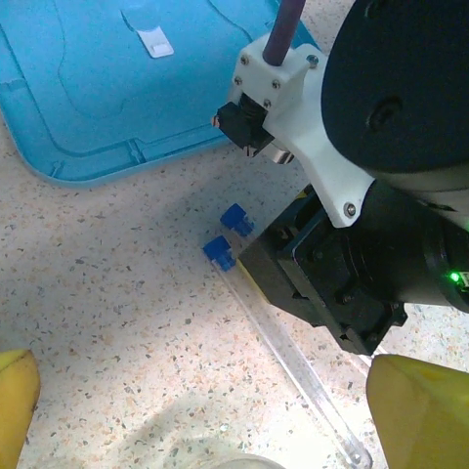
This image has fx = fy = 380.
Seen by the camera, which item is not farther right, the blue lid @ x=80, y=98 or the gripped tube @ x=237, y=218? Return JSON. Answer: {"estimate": "the blue lid"}
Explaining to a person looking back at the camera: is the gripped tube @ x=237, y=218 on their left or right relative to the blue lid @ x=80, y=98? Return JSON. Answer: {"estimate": "left"}
